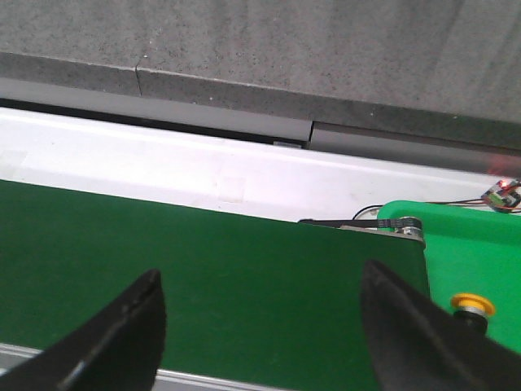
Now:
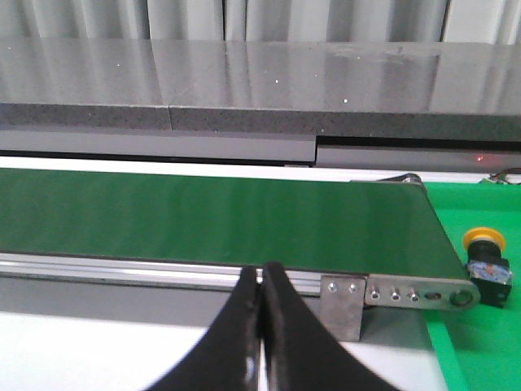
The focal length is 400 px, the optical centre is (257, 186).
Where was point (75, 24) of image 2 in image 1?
out of view
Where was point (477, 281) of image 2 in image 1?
hidden
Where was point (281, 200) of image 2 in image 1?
[259, 257]
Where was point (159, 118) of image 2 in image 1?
[124, 81]
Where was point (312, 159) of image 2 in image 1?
[306, 138]
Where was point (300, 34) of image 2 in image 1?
out of view
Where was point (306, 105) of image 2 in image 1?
[306, 81]
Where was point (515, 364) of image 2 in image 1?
out of view
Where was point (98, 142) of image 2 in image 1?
[54, 94]
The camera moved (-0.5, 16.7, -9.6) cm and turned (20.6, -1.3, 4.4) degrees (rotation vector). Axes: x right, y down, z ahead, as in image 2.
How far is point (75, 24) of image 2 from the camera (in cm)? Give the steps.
In image 1: out of view, so can't triangulate
Depth ≈ 114.0 cm
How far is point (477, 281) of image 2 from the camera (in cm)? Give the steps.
In image 1: hidden, so can't triangulate
Depth ≈ 36.1 cm
